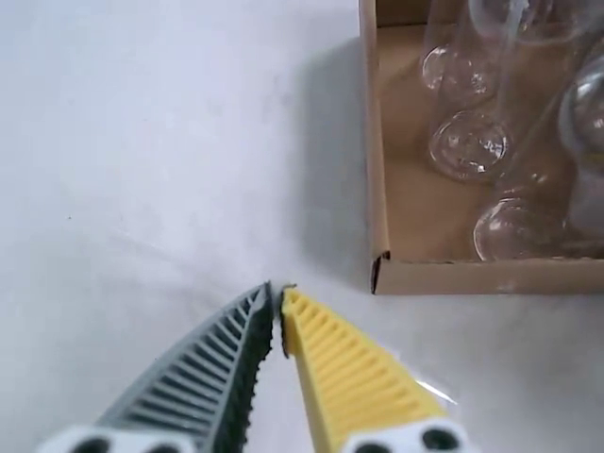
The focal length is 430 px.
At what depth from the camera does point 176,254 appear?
7.94 inches

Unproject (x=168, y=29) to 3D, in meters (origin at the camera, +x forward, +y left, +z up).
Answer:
(0.266, 0.083, 0.124)

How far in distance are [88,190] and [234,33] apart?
125 millimetres

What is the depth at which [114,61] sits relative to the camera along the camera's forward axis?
0.854ft

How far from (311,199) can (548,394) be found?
0.12 metres

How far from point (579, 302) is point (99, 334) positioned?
202 millimetres

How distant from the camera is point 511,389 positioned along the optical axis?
16.0 centimetres

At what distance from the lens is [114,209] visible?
8.53 inches

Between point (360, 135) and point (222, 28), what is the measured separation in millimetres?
117

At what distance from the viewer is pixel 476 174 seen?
0.20 meters

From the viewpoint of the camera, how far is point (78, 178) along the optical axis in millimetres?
227

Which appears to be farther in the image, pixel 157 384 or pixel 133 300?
pixel 133 300

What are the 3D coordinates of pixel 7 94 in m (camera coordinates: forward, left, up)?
(0.261, 0.181, 0.082)

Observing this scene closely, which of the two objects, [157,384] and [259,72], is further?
[259,72]

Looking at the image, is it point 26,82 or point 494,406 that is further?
point 26,82

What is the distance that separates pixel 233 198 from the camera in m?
0.21

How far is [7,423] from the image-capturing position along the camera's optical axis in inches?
7.04

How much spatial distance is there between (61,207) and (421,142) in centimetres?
18.5

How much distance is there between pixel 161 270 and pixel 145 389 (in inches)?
4.59

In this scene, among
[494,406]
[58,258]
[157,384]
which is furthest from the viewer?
[58,258]

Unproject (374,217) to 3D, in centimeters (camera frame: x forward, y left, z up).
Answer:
(13.9, -2.4, 0.4)

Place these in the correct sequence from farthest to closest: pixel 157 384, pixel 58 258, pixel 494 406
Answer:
pixel 58 258, pixel 494 406, pixel 157 384

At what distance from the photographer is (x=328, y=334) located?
11.0 cm
